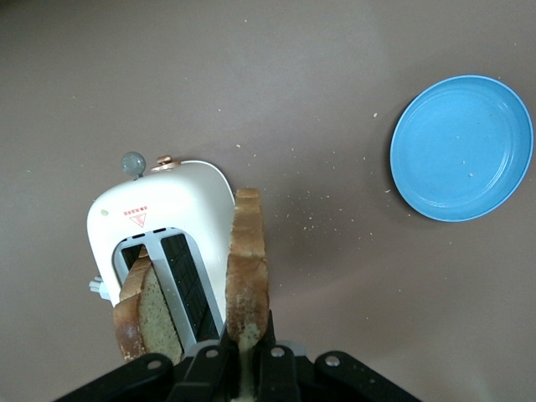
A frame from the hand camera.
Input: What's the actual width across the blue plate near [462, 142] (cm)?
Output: 19.5 cm
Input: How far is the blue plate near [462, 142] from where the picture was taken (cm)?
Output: 45.5 cm
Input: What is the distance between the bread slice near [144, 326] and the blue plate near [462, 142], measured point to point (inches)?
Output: 18.1 in
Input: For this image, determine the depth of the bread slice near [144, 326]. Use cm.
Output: 27.2 cm
